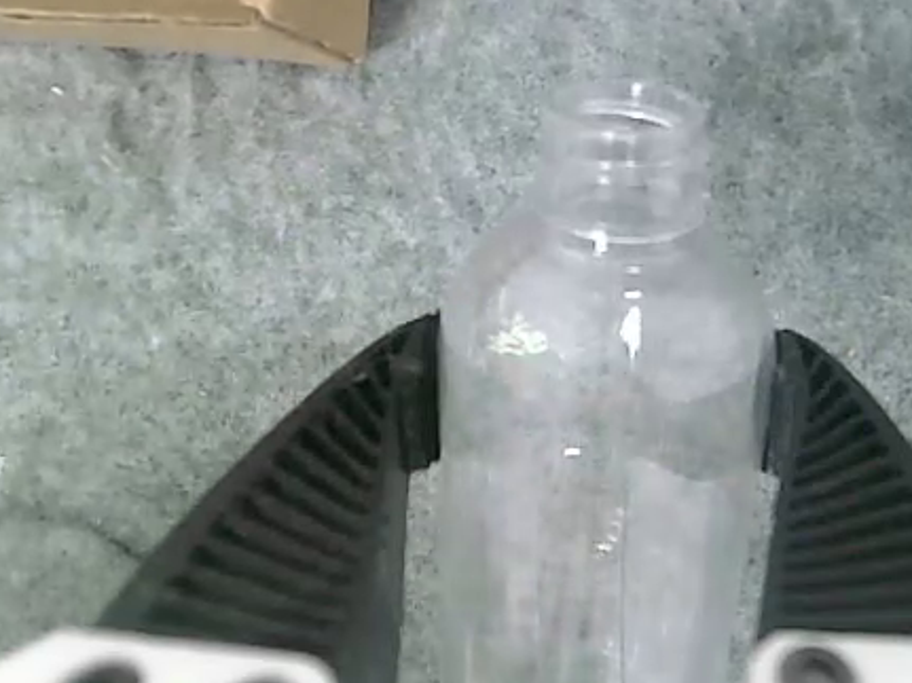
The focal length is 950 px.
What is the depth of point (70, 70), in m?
0.193
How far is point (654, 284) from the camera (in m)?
0.135
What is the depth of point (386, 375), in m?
0.119
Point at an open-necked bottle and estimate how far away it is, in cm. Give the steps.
Pixel: (608, 330)
Edge pixels: (440, 395), (768, 399)
Apparent size = √((768 - 440)² + (399 - 395)²) = 328 px
Actual size ≈ 4.5 cm
Distance = focal length · actual size / apparent size = 950 · 4.5 / 328 = 13.0 cm
